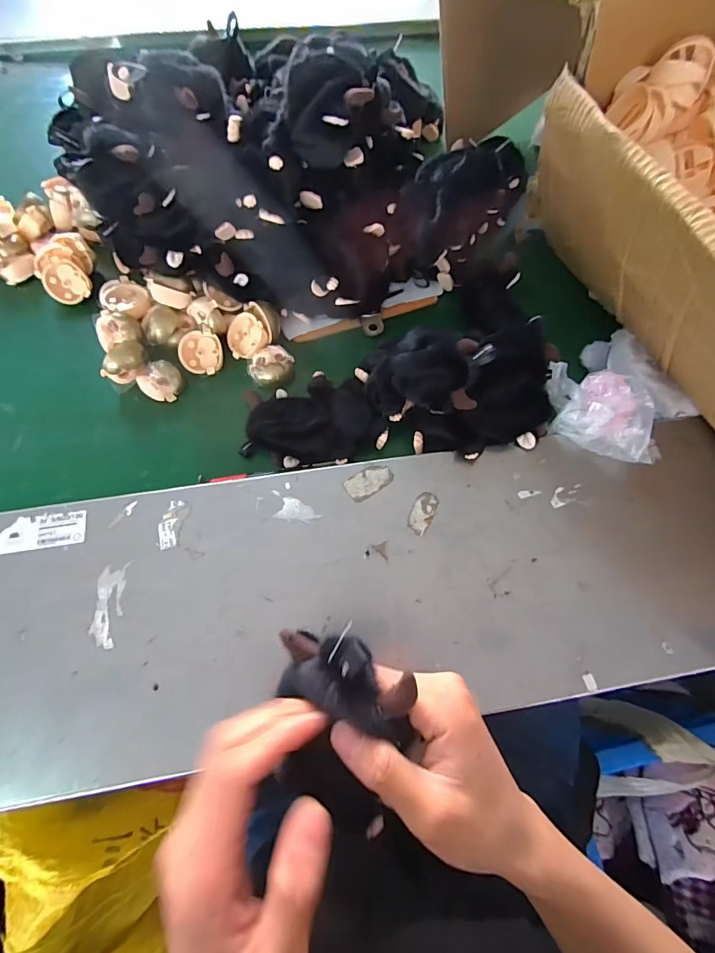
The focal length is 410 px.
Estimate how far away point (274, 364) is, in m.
0.46
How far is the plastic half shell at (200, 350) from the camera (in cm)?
47.6
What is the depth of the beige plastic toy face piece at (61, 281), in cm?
50.0
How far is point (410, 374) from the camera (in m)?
0.38
